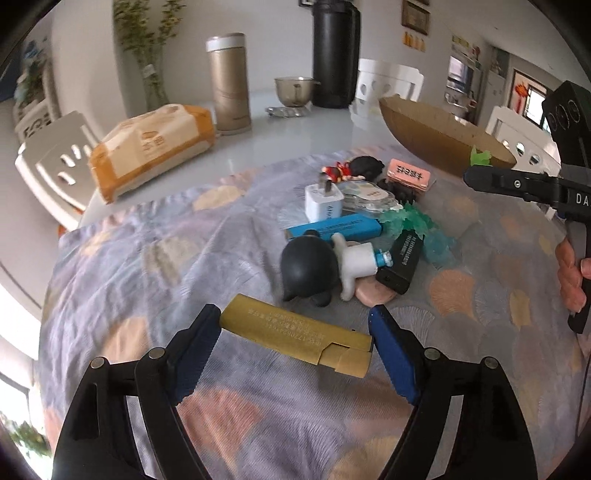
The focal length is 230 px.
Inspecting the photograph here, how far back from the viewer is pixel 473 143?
1.058 ft

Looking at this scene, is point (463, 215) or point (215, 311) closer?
point (215, 311)

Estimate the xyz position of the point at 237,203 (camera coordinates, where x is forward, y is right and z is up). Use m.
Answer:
(0.216, -0.054, 0.042)

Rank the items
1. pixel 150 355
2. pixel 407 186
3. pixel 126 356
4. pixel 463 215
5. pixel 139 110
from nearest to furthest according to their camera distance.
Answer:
pixel 150 355
pixel 126 356
pixel 407 186
pixel 463 215
pixel 139 110

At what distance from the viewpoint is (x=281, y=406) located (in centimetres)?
10.1

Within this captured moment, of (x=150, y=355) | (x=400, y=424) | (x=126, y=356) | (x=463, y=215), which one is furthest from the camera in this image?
(x=463, y=215)

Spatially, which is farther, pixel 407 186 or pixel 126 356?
pixel 407 186

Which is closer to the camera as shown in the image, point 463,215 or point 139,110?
point 463,215

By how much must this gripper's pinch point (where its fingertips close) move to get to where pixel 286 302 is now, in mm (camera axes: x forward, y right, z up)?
(17, -4, -2)

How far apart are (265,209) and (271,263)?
0.065 m

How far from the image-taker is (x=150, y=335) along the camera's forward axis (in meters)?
0.124

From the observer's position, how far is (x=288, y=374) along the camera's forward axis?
11.4 cm

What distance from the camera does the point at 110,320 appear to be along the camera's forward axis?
126 mm

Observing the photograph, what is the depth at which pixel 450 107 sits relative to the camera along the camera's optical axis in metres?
2.816

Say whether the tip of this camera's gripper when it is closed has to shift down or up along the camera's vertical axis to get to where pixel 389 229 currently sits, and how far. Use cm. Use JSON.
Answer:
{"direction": "up", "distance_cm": 4.8}

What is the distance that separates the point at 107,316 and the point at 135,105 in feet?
2.563

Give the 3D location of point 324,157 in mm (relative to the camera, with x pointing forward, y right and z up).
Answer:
(288, 42, 121)

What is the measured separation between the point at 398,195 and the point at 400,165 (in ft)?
0.094

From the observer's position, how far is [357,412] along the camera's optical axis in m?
0.097

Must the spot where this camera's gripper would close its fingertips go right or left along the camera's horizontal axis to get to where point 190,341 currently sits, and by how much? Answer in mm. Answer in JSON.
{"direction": "left", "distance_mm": 41}

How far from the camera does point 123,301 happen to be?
139mm

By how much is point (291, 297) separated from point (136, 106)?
2.764 ft

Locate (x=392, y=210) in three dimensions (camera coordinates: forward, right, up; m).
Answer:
(0.168, 0.079, 0.029)

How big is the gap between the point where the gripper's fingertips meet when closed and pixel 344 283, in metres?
0.037

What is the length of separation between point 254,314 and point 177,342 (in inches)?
1.71

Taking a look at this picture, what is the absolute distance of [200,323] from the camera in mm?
93

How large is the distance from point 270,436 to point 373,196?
0.619 feet
